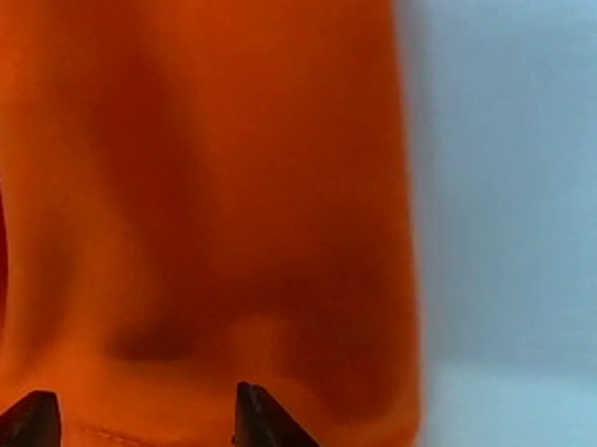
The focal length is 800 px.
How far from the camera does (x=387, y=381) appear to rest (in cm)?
14.4

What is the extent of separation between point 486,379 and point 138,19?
3.47 inches

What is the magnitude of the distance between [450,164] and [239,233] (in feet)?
0.12

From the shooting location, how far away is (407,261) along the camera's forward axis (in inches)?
5.39

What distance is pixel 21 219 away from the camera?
0.14 meters

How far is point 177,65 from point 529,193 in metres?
0.06

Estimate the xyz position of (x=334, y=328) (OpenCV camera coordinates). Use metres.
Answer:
(0.006, 0.019, 0.142)

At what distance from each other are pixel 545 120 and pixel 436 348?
0.05m

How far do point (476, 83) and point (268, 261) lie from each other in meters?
0.04

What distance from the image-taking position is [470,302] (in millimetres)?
143

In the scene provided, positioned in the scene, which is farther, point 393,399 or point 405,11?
point 393,399

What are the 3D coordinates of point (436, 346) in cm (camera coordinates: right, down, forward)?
(2.5, 2.3, 15.0)

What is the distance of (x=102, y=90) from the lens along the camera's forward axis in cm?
12.9

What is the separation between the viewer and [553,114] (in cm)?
12.4

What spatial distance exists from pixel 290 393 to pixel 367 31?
6.6 cm

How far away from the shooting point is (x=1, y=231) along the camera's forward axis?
0.15 meters

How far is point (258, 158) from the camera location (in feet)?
0.43

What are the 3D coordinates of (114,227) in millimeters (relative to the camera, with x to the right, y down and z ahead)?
(-32, 1, 138)

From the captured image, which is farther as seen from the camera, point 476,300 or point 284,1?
point 476,300

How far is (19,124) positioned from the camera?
132 millimetres

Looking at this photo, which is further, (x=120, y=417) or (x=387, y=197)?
(x=120, y=417)
